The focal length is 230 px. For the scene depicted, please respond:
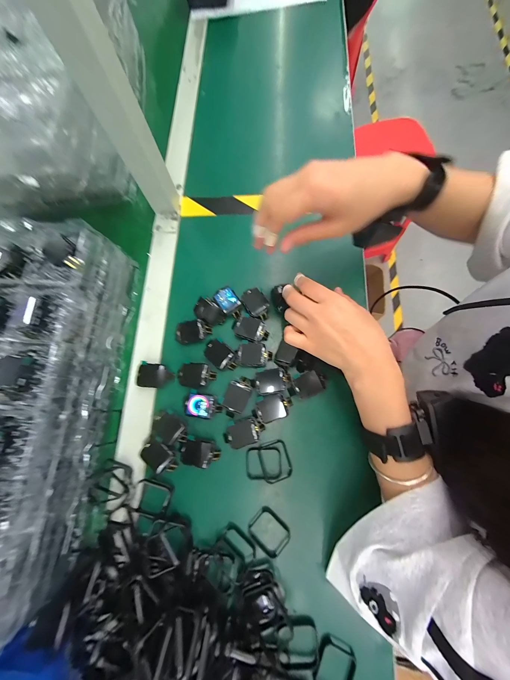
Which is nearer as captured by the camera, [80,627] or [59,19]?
[59,19]

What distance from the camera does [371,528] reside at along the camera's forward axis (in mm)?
229

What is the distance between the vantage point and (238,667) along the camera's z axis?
221 millimetres

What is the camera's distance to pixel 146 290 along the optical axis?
363 mm

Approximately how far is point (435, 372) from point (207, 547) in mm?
374

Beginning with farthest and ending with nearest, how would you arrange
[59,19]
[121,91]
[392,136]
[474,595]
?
[392,136], [121,91], [59,19], [474,595]

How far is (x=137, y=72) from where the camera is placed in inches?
18.39

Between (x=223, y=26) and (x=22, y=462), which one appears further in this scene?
(x=223, y=26)

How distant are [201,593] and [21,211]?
2.049 ft

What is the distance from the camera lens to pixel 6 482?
22.1 cm

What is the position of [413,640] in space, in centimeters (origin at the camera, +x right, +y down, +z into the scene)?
(12.1, 23.0, 17.7)

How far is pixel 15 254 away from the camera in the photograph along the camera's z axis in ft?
0.928

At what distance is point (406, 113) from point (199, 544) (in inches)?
83.58

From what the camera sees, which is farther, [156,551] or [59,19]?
[156,551]

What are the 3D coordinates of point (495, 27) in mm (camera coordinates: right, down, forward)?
(1493, -1940, 1437)

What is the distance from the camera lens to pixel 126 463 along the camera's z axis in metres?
0.304

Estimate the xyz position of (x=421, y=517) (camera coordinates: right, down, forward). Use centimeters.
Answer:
(15.0, 16.0, 20.9)

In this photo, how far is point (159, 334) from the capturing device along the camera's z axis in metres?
0.348

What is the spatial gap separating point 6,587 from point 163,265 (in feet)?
1.299

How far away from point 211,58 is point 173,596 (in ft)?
2.933

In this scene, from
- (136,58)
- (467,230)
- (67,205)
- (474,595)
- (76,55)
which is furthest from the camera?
(136,58)

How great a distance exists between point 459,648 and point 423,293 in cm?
114.9

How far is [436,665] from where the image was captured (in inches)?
6.52
